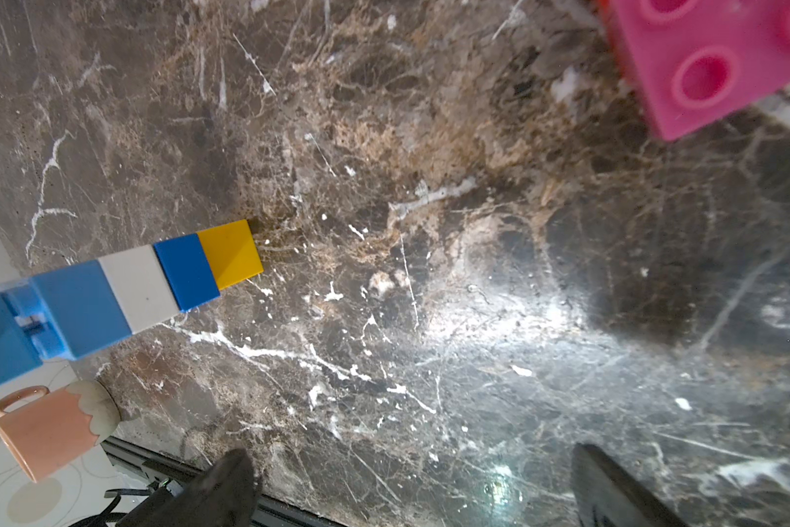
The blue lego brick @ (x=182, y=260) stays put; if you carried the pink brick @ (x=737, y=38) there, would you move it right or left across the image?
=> left
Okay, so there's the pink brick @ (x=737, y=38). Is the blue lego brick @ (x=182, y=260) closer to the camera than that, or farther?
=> farther
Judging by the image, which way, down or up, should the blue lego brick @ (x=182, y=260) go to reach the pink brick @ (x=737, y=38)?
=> up
